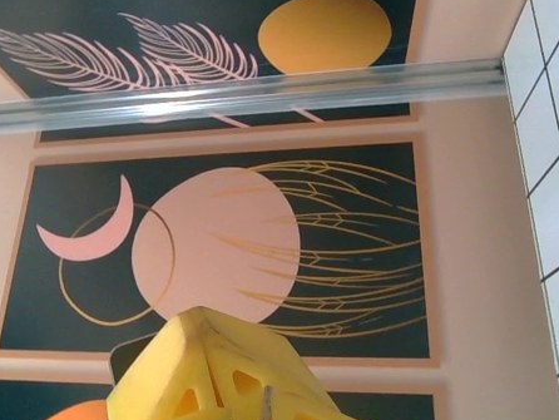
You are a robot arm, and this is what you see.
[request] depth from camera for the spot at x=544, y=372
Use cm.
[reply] ~58.1 cm.
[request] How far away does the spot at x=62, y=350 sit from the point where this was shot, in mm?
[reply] ~674 mm.
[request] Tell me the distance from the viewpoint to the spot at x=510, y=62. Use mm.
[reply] ~646 mm.
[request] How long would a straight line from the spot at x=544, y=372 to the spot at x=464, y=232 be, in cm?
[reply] ~19.2 cm.
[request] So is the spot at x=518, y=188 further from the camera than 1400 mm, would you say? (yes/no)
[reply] No.
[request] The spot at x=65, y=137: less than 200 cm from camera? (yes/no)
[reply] Yes.
